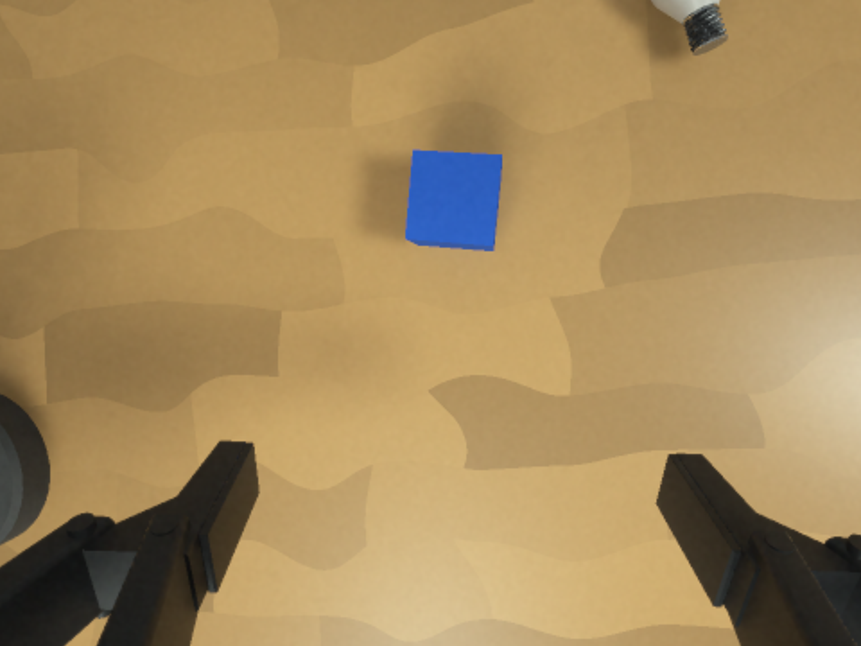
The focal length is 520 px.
how far r the fingers from the bulb located at (691,4)
[1] 207 millimeters [2] 1614 millimeters [3] 410 millimeters [4] 814 millimeters
-> [1] 207 millimeters
Estimate how far pixel (817,4) sits to the left or right of the gripper tips.
[1] 156 millimeters right [2] 156 millimeters left
-> [1] 156 millimeters right
How far should I advance the hand so its fingertips are level with the block located at (454,200)?
[1] 69 millimeters [2] 115 millimeters [3] 25 millimeters [4] 42 millimeters
-> [2] 115 millimeters
